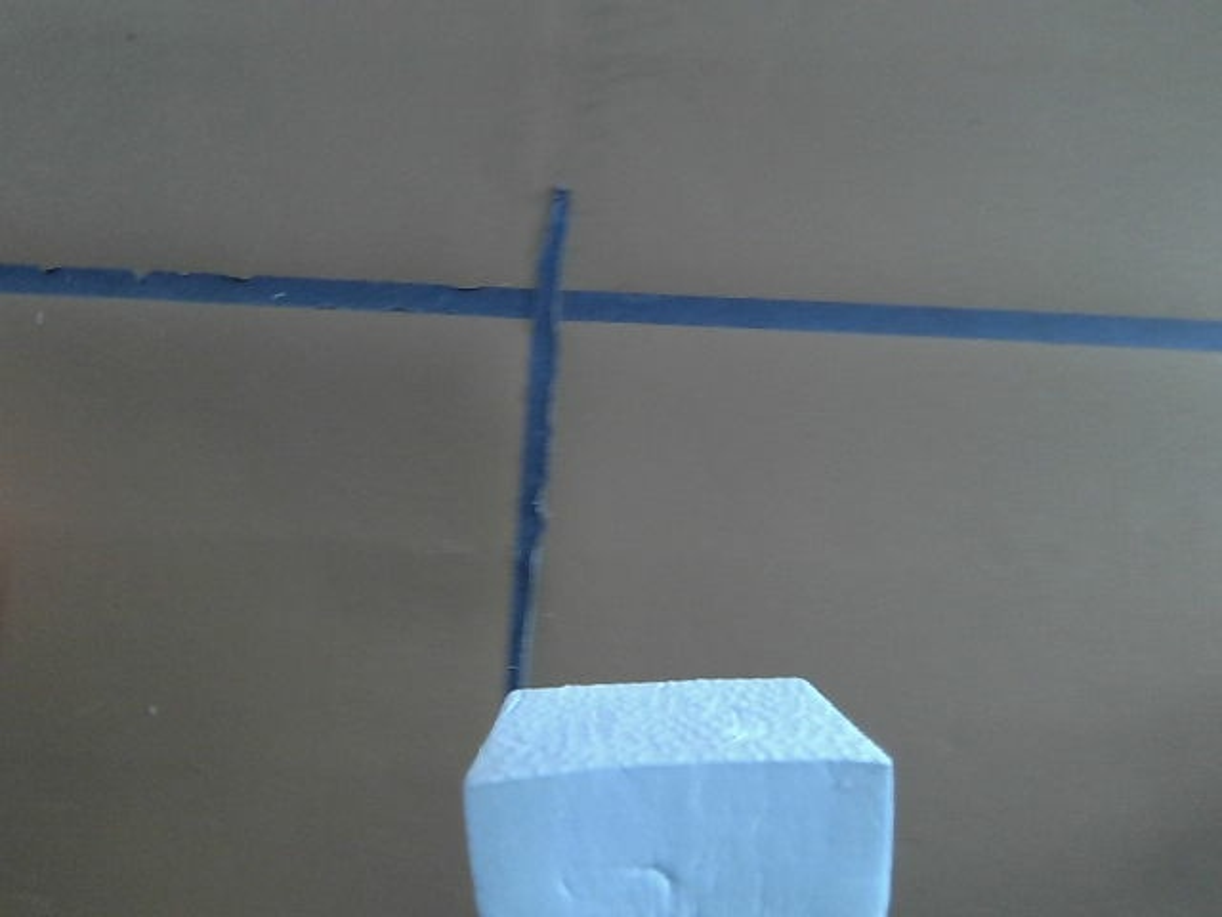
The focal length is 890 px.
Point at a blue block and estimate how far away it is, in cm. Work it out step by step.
Pixel: (732, 797)
Edge pixels: (466, 797), (892, 797)
Size in the image = 892 - 466 = 426 px
True size ≈ 4.3 cm
Depth = focal length · true size / size in the image = 890 · 4.3 / 426 = 9.0 cm
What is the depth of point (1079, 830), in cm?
28.8
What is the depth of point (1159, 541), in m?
0.288
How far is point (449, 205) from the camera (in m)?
0.291
